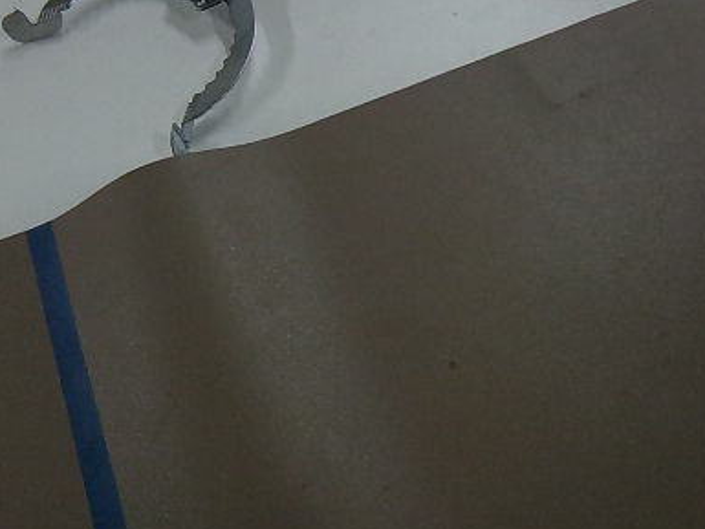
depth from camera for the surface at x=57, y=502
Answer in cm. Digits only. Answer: 27.9
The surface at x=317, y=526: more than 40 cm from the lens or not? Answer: No.
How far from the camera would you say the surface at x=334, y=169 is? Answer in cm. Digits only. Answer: 32.7
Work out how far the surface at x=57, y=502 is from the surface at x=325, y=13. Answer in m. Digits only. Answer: 0.332
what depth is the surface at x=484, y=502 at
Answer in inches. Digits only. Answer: 10.4
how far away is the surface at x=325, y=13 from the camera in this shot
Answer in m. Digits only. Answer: 0.508
